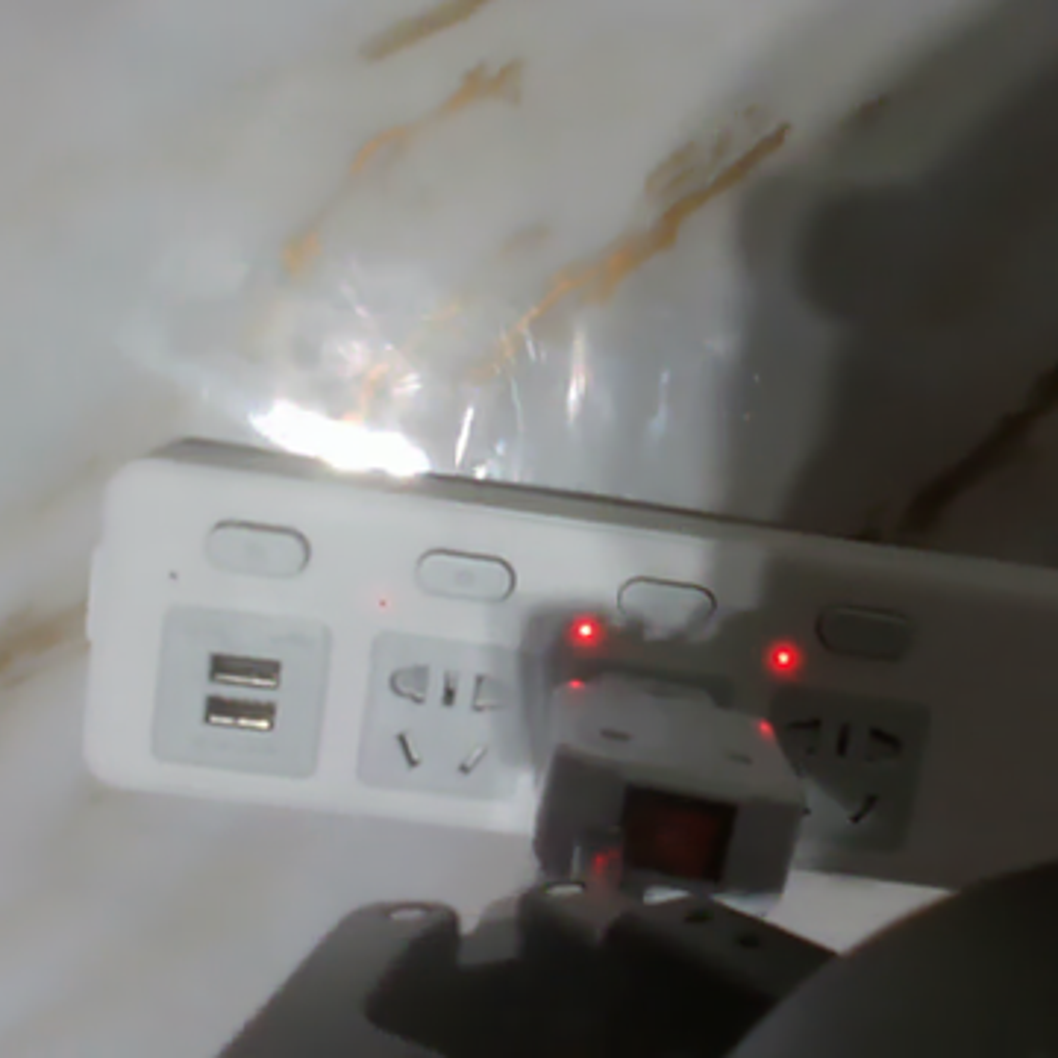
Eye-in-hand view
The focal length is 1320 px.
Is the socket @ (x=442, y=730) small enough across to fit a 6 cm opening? yes
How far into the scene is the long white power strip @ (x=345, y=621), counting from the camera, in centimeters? ~27.0 cm
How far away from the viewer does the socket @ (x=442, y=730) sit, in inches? ~10.9 in
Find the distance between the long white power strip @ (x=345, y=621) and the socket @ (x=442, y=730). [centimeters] ~3.0 cm
